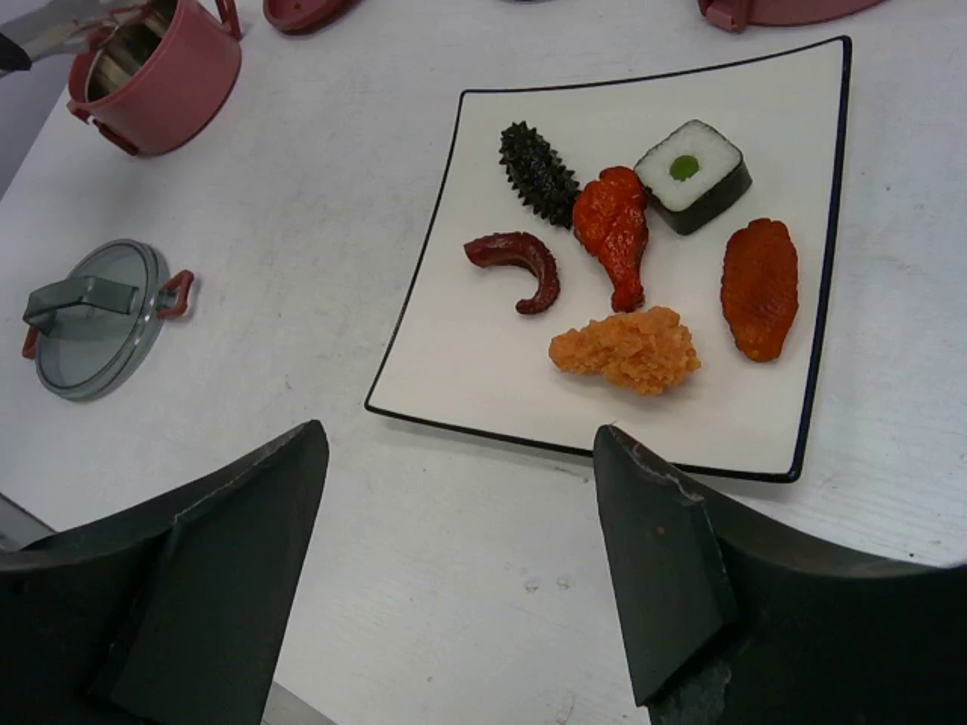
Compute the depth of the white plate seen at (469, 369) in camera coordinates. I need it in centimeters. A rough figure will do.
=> 32 centimeters
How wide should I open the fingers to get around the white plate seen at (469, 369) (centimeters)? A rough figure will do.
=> 22 centimeters
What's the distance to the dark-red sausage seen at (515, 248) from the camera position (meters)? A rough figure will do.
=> 0.32 meters
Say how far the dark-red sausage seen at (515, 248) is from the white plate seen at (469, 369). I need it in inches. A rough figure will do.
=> 3 inches
